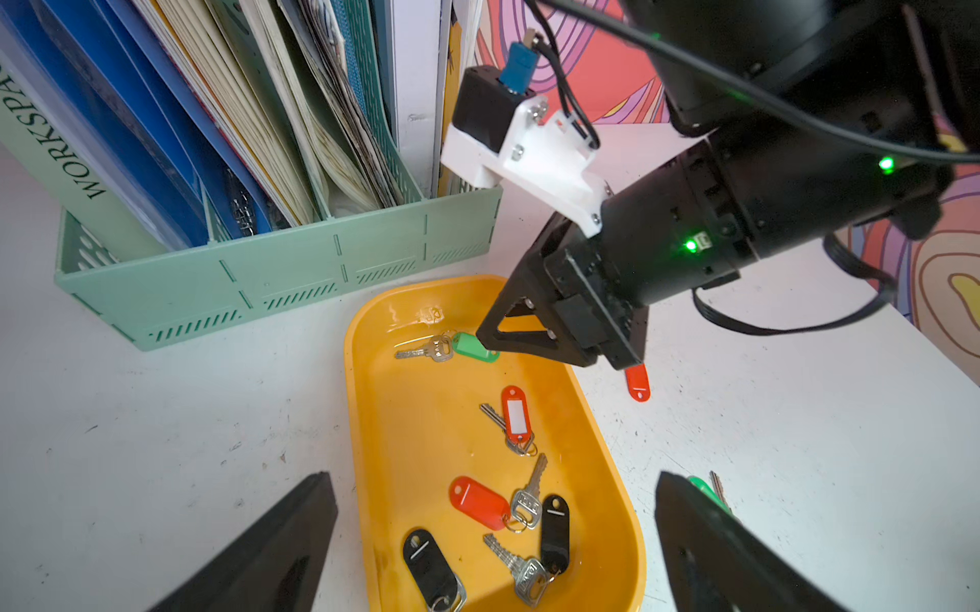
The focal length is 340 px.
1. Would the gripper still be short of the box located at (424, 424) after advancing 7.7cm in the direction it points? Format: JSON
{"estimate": true}
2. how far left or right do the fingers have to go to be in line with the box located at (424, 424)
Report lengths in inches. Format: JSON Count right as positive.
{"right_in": -2.2}
